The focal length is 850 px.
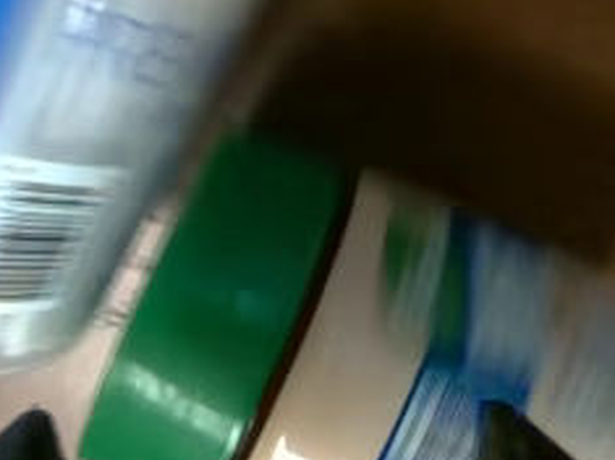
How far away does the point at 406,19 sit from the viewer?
170mm

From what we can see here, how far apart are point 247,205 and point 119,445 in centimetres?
3.9

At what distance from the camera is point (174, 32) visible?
119 millimetres

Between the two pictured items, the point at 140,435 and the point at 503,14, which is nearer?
the point at 140,435

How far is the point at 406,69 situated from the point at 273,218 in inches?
2.51

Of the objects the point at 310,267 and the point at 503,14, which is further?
the point at 503,14

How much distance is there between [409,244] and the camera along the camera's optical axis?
0.413 ft

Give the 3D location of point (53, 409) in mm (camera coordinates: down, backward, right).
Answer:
(42, -200, -60)

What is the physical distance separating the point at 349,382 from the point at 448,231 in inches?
1.10

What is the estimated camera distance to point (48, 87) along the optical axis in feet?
0.368

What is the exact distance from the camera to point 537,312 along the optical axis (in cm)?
12.4

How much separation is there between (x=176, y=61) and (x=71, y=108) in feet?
0.055

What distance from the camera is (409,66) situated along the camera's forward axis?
0.565ft

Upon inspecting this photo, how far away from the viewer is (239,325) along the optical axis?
0.390ft

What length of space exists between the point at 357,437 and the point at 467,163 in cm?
7.6

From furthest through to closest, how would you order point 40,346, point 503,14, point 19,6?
point 503,14 > point 40,346 > point 19,6

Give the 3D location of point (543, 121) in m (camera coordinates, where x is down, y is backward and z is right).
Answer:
(-0.022, -0.174, 0.047)

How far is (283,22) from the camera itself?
0.171 m

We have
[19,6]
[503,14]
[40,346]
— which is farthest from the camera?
[503,14]

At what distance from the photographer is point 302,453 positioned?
122mm

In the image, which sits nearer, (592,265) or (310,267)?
(310,267)

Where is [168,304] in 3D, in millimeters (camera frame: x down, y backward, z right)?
(10, -119, -20)

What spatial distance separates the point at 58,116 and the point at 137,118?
12 mm
